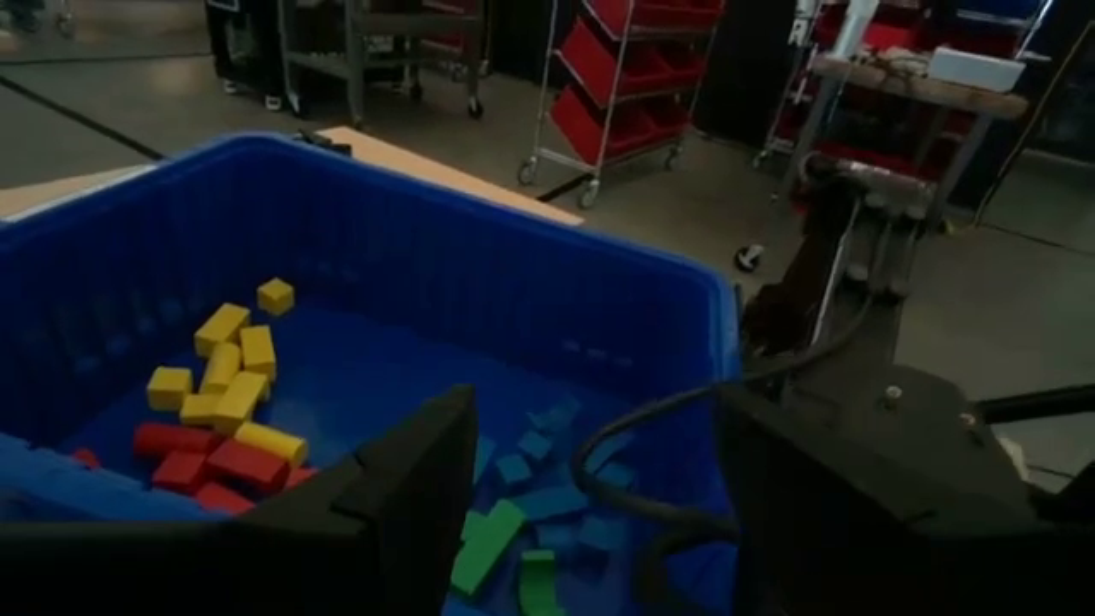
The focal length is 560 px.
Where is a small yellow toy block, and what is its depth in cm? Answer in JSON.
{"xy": [173, 382], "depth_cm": 53.1}
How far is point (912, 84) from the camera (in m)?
2.022
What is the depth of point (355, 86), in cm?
322.1
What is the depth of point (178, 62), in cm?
391.0
